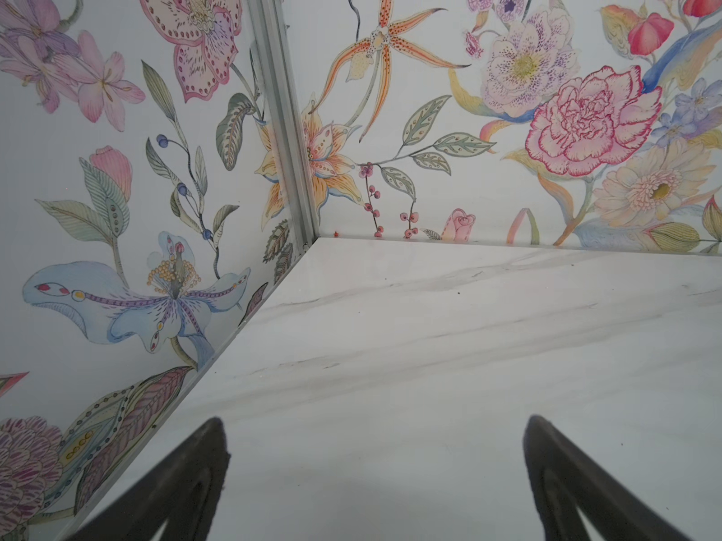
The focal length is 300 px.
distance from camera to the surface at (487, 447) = 0.223 meters
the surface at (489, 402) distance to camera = 0.252 meters
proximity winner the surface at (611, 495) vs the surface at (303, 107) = The surface at (611, 495)
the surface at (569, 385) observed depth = 0.256 meters
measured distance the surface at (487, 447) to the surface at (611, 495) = 0.183 meters
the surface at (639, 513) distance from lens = 0.058 meters
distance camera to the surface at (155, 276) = 0.325 meters
